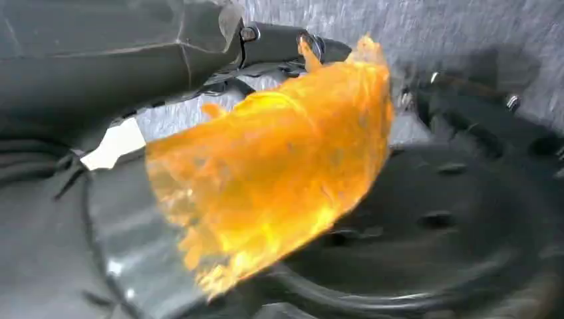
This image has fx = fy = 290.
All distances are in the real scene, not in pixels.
Going straight from the point at x=475, y=55 to the point at x=410, y=100 covers 5.8 inches.
Straight-line distance, the point at x=354, y=14 to the point at x=434, y=16: 6.3 inches.
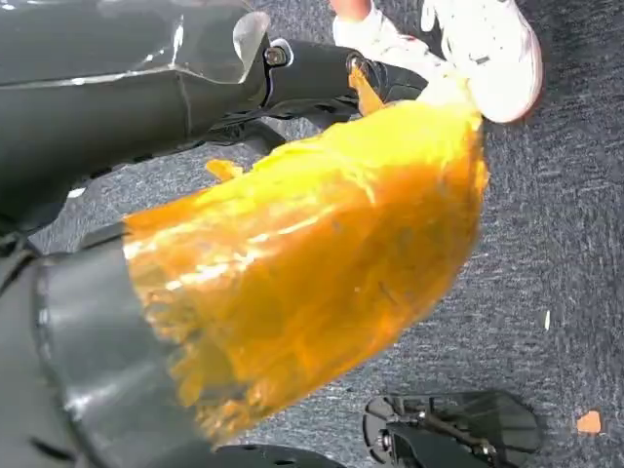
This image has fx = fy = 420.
Going straight from the point at x=421, y=418 to the point at x=557, y=29 covers 24.9 inches.
Straight-line distance, the point at x=607, y=193 to the point at x=132, y=202: 40.0 inches.
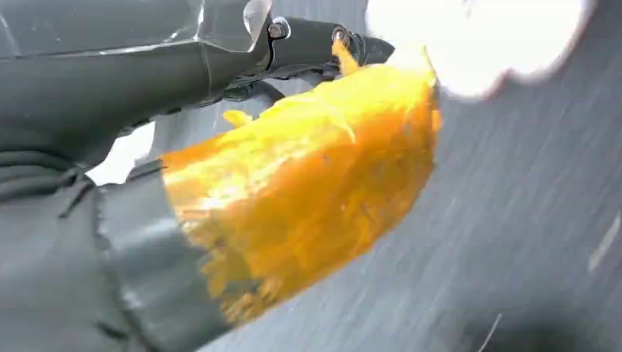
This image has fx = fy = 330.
Going straight from the point at x=440, y=225 to the point at x=523, y=228 covers 5.5 inches.
Straight-line distance, the point at x=592, y=95 to the point at x=555, y=188: 6.2 inches.
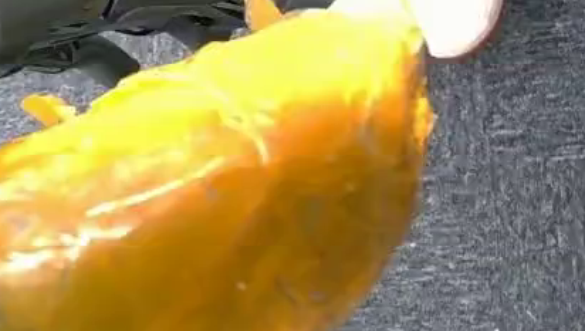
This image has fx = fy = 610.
Going straight from the point at x=547, y=80 to the point at x=562, y=327 covers 10.0 inches.
Straight-line distance, the point at x=472, y=235 to the point at x=489, y=296: 2.6 inches.
